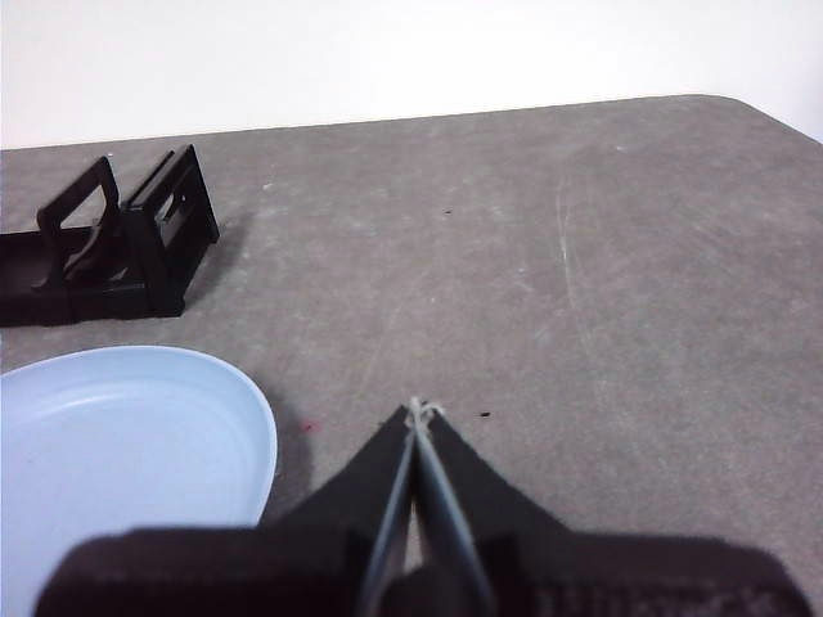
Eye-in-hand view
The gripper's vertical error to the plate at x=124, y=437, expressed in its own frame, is 9.5 cm down.
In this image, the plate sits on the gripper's left.
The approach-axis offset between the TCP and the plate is 13.4 cm.
